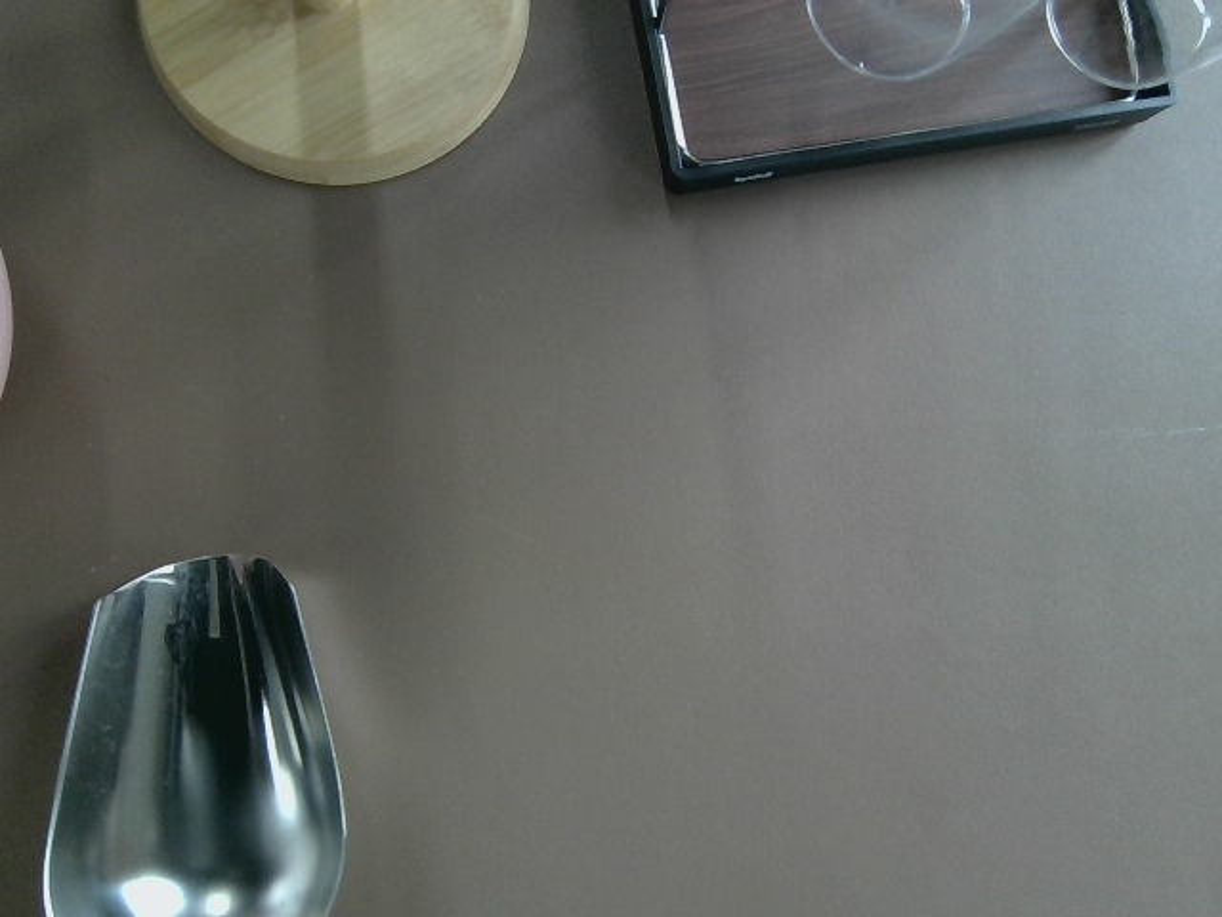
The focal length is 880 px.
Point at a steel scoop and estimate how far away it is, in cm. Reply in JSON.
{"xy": [197, 793], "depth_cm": 29.8}
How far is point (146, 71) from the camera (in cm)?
34.3
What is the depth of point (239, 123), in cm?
33.4
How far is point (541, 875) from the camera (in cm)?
33.2
